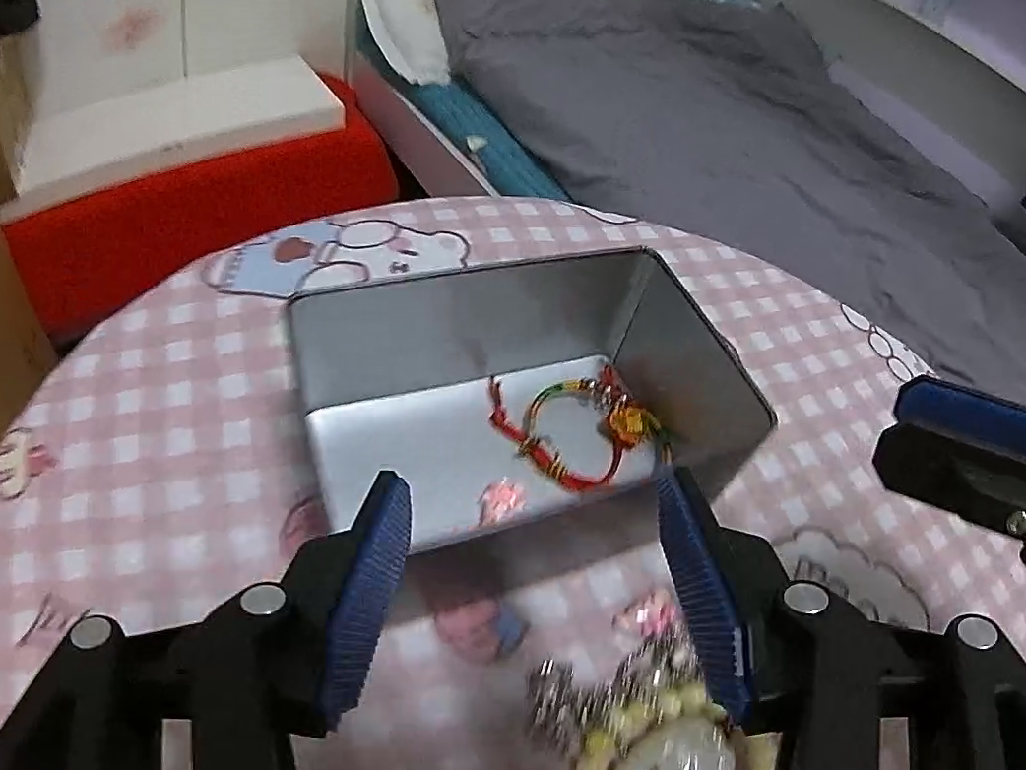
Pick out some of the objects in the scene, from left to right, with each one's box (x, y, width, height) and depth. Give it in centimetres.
1. red storage stool: [4, 75, 395, 265]; 82.4 cm
2. gray storage box: [288, 249, 488, 326]; 23.3 cm
3. pink hair clip: [479, 479, 47, 46]; 22.1 cm
4. red braided bracelet: [488, 365, 183, 127]; 24.9 cm
5. pink hair clip: [613, 588, 67, 52]; 19.6 cm

